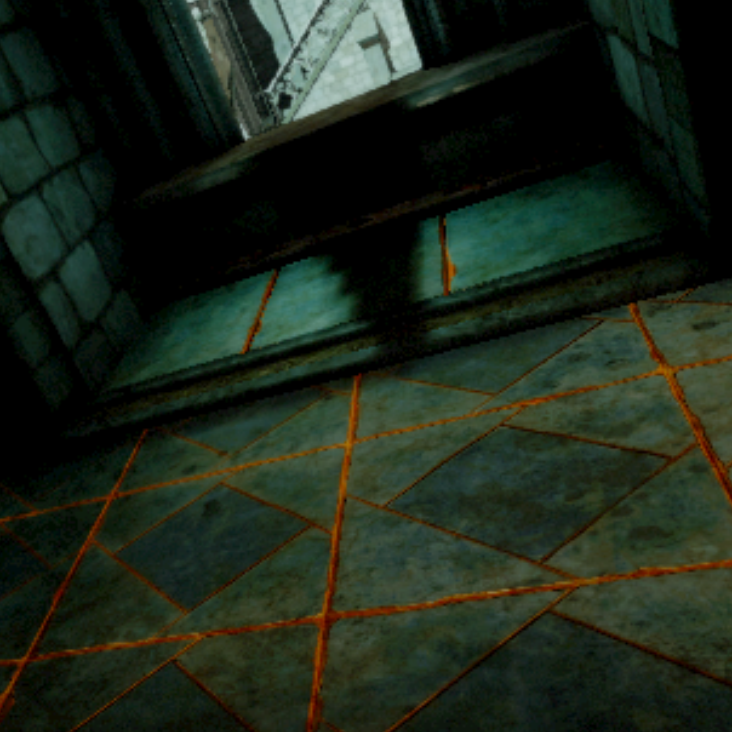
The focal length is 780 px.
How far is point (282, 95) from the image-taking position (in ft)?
99.5

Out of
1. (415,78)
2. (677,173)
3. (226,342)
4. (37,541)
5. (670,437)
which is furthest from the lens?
(415,78)

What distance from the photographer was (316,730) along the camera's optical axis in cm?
201

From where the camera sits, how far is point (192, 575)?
2.67 metres

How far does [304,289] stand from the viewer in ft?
14.9

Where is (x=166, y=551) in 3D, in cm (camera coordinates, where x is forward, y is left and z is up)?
(284, 75, -69)

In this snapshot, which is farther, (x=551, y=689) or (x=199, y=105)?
(x=199, y=105)

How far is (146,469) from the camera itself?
3.42 metres

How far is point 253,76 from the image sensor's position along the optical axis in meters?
29.3

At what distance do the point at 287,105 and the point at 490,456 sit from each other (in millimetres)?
29997

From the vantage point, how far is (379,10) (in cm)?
2641

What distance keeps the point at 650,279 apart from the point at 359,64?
85.7ft

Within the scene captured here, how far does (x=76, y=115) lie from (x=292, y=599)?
3748 millimetres

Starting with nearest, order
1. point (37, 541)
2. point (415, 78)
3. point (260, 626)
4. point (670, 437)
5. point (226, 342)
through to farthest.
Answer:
1. point (260, 626)
2. point (670, 437)
3. point (37, 541)
4. point (226, 342)
5. point (415, 78)

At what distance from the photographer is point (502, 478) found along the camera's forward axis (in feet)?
8.60

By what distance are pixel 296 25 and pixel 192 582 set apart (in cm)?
2979

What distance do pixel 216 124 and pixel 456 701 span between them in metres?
4.22

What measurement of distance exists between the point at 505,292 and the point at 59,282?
2383 mm

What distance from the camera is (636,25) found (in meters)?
3.34

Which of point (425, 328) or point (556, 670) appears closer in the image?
point (556, 670)

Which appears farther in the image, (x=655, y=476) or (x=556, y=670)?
(x=655, y=476)

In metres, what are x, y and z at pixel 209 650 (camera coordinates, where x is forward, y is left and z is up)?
(2.34, 0.48, -0.86)

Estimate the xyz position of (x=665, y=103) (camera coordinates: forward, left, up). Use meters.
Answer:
(3.39, -1.18, 1.08)
